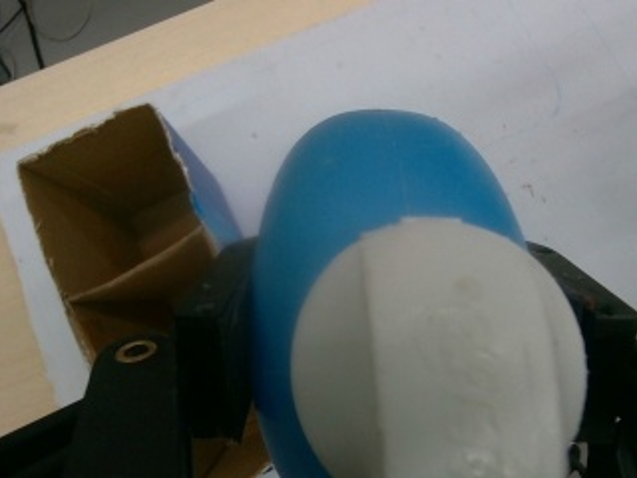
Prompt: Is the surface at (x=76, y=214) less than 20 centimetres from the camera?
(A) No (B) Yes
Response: A

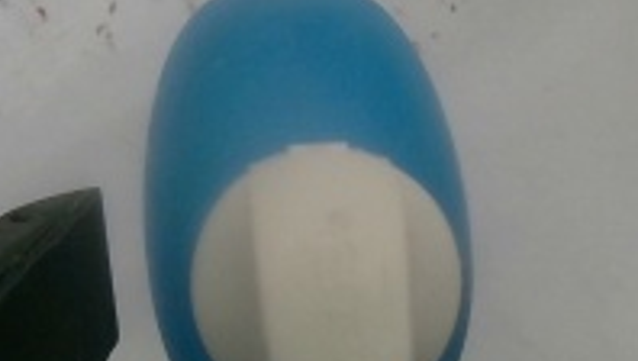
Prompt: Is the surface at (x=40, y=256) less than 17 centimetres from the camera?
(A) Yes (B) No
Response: A

